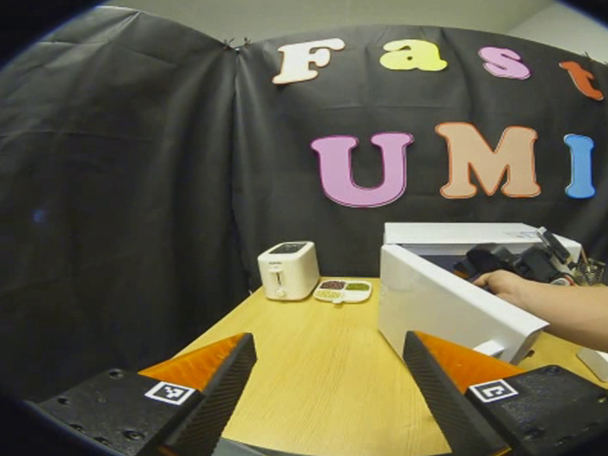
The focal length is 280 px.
depth offset the spot at x=180, y=312 relative to the spot at x=432, y=313 = 479 millimetres.
deeper of the spot at x=161, y=145 and the spot at x=100, y=255 = The spot at x=161, y=145.
the spot at x=349, y=260 z distance from camera = 867 millimetres.
camera-to-spot at x=396, y=89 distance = 749 millimetres.
depth to the spot at x=285, y=119 = 852 millimetres.
